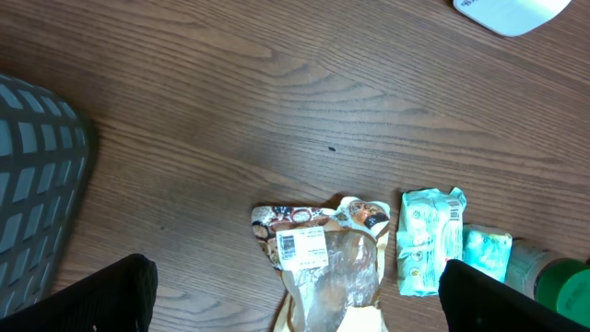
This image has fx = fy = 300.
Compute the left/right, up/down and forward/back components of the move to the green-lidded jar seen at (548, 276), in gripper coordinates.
Right: 25.7 centimeters / down: 16.1 centimeters / forward: 15.3 centimeters
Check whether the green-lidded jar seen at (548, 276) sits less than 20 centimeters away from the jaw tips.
No
